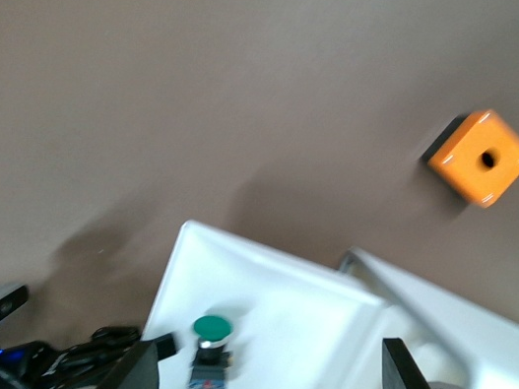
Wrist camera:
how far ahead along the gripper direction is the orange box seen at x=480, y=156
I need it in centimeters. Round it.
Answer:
25 cm.
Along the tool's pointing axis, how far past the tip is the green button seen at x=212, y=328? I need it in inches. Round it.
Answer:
8 in.
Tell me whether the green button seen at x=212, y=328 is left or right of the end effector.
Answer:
Left.
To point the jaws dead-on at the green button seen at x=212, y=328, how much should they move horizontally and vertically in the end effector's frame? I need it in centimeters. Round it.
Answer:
7 cm to the left, then 8 cm down.
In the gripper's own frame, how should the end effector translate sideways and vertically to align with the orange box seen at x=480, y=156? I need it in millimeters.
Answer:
212 mm to the right, then 86 mm up.
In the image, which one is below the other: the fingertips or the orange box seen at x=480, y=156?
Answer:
The fingertips.
